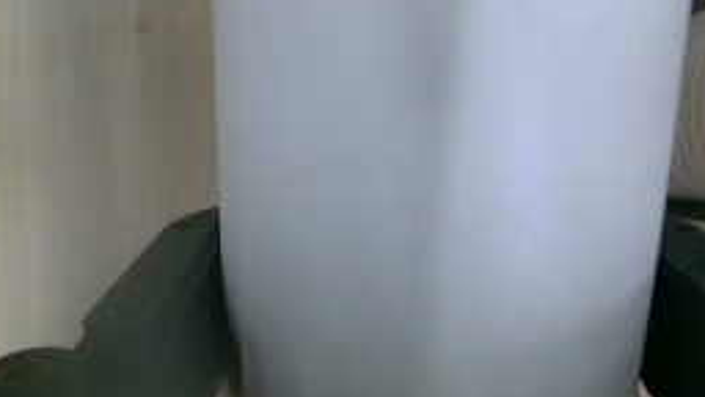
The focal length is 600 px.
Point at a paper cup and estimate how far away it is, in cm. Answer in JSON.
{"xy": [436, 155], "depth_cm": 6.3}
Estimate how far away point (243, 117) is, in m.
0.071
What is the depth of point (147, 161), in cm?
21.0
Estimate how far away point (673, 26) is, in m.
0.068
